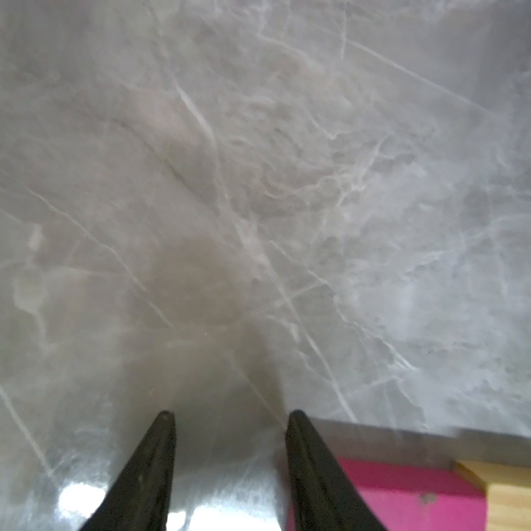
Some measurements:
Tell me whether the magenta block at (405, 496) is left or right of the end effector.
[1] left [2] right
2
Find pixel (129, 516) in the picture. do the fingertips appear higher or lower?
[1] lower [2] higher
2
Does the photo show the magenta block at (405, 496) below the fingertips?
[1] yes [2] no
1
